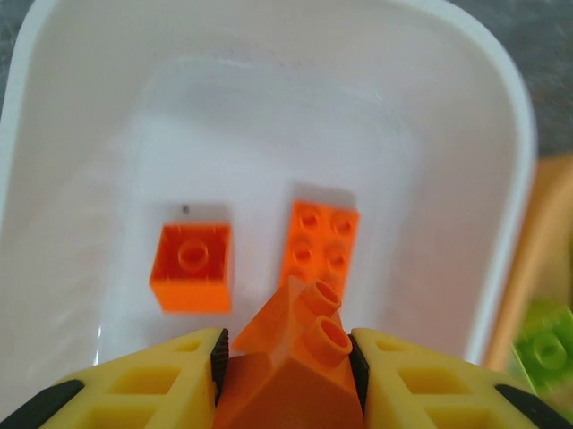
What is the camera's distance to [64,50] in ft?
0.38

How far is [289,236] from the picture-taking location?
0.533 ft

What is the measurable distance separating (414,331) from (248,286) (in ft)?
0.26

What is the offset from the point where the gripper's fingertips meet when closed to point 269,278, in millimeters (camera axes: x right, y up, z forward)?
(-8, 4, 81)

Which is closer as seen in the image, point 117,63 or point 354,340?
point 354,340

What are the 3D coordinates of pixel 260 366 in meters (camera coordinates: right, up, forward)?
(-0.004, -0.031, 0.071)

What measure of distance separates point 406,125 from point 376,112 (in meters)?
0.01

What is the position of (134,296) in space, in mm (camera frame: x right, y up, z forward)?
(-73, -40, 173)

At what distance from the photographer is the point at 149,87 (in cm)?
15.9

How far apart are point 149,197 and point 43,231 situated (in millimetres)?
50

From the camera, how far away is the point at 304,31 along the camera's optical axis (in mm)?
138

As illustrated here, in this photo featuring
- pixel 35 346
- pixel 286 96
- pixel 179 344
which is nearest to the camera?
pixel 179 344

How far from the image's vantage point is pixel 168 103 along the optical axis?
16.3 cm

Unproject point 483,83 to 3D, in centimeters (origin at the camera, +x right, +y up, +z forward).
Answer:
(6.5, 4.3, 11.3)

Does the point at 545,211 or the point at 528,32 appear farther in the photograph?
the point at 528,32

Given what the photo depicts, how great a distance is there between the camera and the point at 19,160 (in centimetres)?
10.9

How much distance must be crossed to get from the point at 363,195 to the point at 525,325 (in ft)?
0.32

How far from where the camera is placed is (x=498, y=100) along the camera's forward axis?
0.11 meters

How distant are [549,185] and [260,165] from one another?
0.12 meters

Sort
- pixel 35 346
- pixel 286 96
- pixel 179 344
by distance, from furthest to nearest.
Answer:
1. pixel 286 96
2. pixel 35 346
3. pixel 179 344

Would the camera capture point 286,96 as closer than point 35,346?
No

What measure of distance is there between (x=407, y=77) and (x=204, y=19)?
0.274 ft

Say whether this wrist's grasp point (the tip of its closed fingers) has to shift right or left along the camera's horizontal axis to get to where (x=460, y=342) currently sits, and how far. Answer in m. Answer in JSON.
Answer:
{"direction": "right", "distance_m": 0.060}

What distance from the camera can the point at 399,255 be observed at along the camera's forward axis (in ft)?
0.55

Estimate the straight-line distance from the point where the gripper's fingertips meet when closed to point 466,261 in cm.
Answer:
7.4

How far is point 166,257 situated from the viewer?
15.3 centimetres

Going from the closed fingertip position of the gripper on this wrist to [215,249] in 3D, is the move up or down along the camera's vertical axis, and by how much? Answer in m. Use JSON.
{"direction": "up", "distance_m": 0.019}
